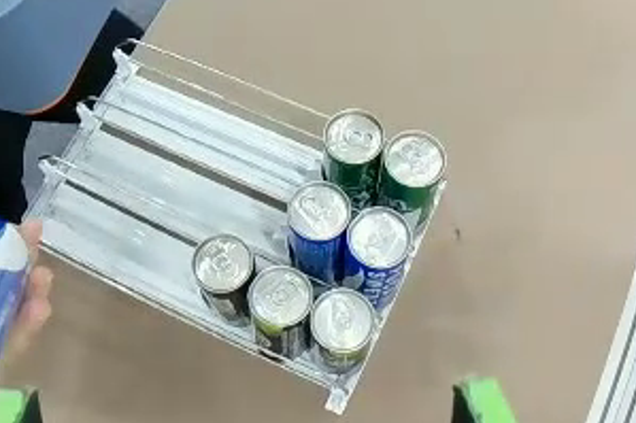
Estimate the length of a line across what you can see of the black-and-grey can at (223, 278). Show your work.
Physical span ≈ 4.5 cm
Edges: (196, 278), (252, 278)
Span in pixels = 252 − 196 = 56 px
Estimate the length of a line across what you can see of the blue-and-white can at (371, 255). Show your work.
Physical span ≈ 4.9 cm
Edges: (345, 248), (404, 264)
Span in pixels = √((404 − 345)² + (264 − 248)²) = 61 px
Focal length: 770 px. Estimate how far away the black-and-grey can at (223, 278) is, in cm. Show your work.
Depth = focal length × physical span ÷ span in pixels = 770 × 4.5 ÷ 56 = 61.9 cm
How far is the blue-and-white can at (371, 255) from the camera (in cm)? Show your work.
Depth = focal length × physical span ÷ span in pixels = 770 × 4.9 ÷ 61 = 61.9 cm
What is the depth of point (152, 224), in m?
0.764
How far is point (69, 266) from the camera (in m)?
0.758
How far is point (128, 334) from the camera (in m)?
0.722
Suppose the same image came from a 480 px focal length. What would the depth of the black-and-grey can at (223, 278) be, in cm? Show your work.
Depth = focal length × physical span ÷ span in pixels = 480 × 4.5 ÷ 56 = 38.6 cm
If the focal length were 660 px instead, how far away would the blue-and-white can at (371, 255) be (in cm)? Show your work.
Depth = focal length × physical span ÷ span in pixels = 660 × 4.9 ÷ 61 = 53.0 cm
